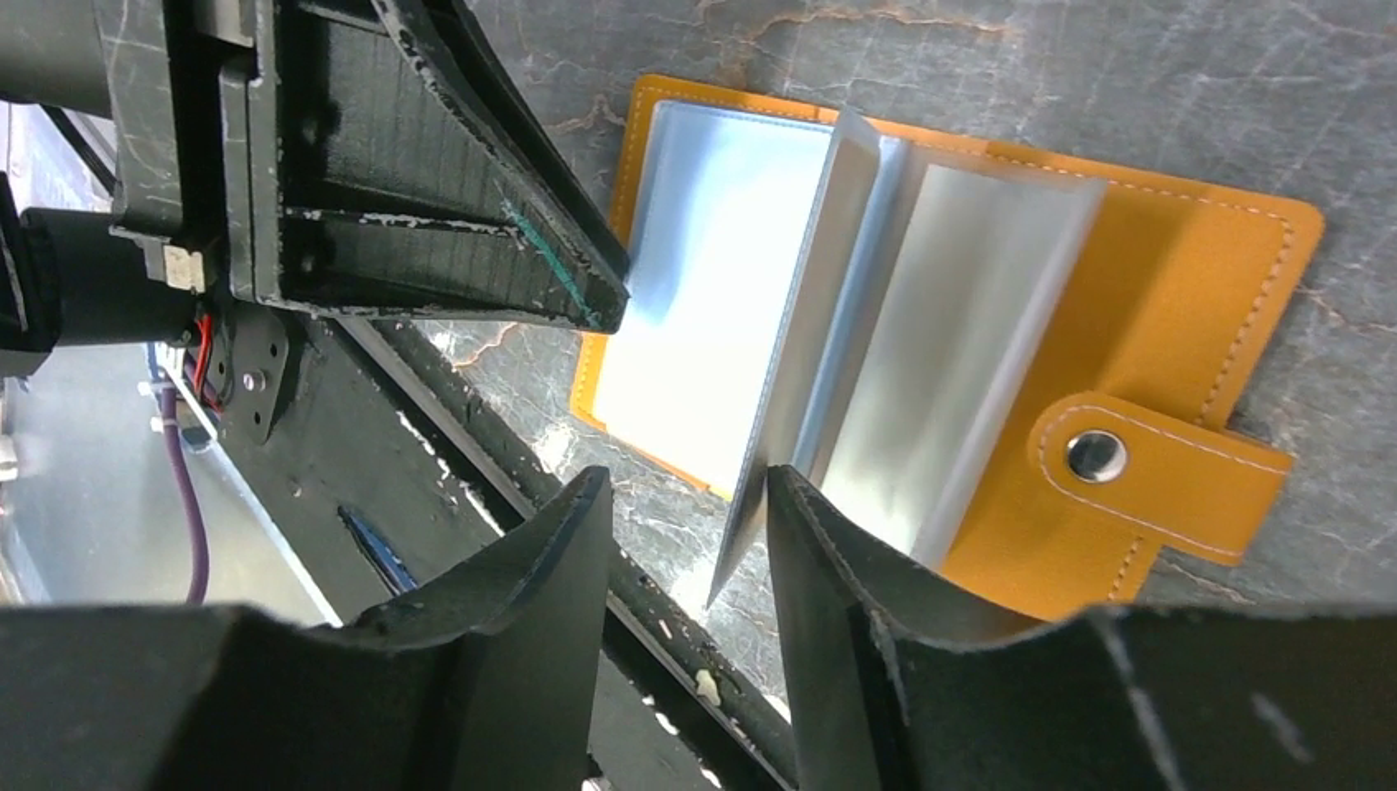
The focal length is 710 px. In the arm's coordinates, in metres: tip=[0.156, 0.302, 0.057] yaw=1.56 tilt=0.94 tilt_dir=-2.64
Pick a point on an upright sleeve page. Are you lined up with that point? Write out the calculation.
Upright sleeve page: at (806, 363)
Where the gripper would land if it went straight down: (793, 446)
Offset right in the picture ≈ 0.017 m
Offset up in the picture ≈ 0.024 m
Picture right, in the arm's axes = (cos(yaw), sin(yaw)) = (cos(1.56), sin(1.56)) = (0.011, 1.000)
Picture up, in the arm's axes = (-sin(yaw), cos(yaw)) = (-1.000, 0.011)
Move = offset right * picture right + offset up * picture up = 0.017 * (0.011, 1.000) + 0.024 * (-1.000, 0.011) = (-0.024, 0.017) m
Target = tip + move = (0.156, 0.302) + (-0.024, 0.017) = (0.132, 0.319) m
Distance to move = sqrt((-0.024)^2 + 0.017^2) = 0.029 m
Lined up (within 0.02 m)? 0.029 >= 0.02, so no
